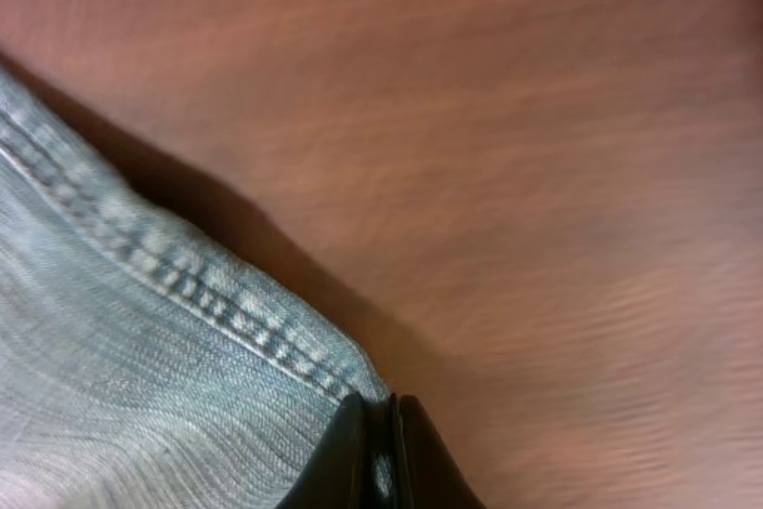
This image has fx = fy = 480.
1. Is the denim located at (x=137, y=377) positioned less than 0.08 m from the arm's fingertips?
yes
